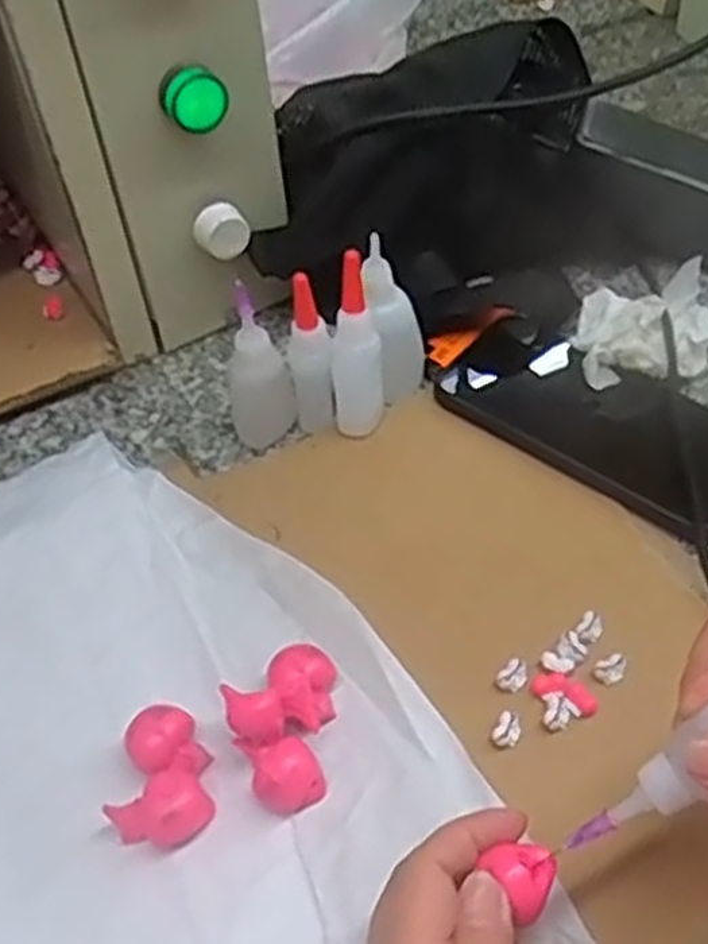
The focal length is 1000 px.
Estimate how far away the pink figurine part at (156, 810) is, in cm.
36.0
